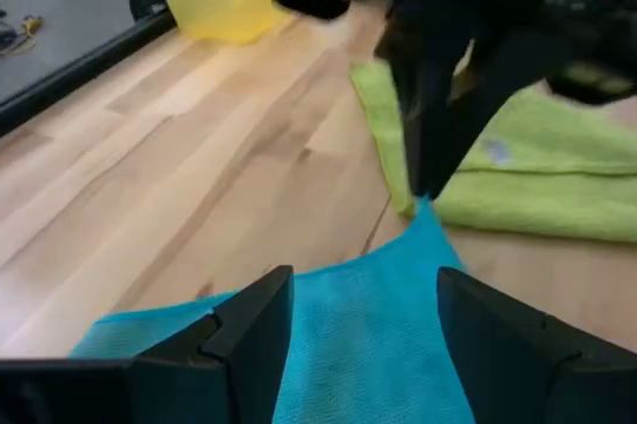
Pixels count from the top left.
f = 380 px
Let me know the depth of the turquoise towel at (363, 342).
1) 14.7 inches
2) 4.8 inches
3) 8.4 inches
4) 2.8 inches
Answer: 3
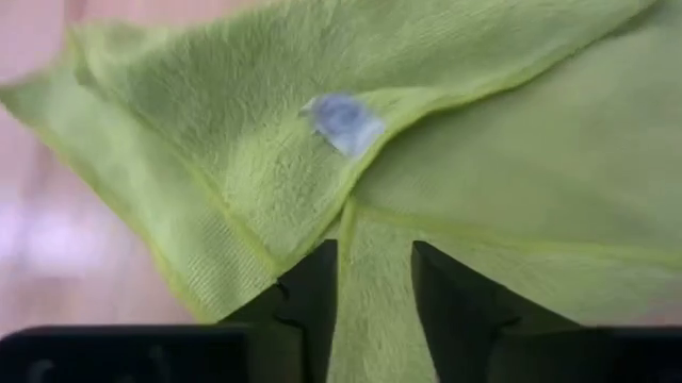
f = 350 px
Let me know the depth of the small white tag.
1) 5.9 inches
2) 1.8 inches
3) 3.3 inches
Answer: 1
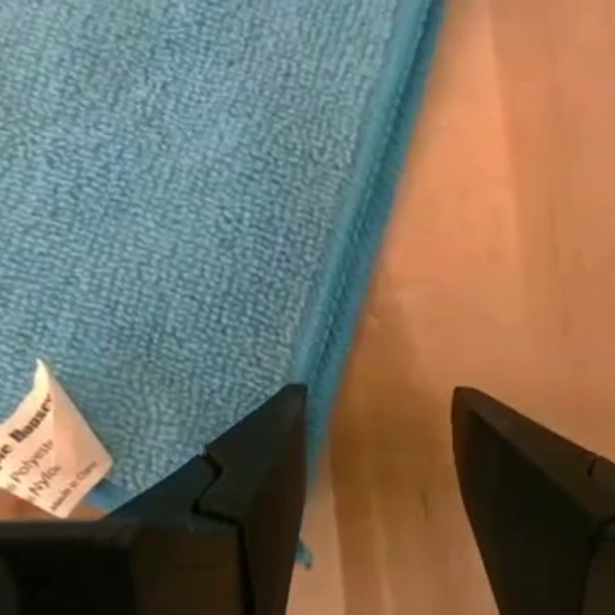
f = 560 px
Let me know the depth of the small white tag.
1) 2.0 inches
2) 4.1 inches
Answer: 2
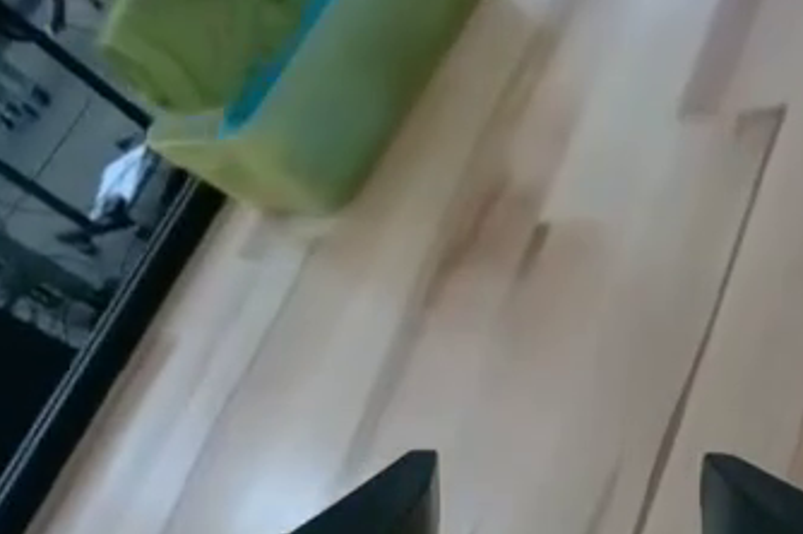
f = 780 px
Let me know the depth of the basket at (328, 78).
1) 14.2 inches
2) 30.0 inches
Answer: 1
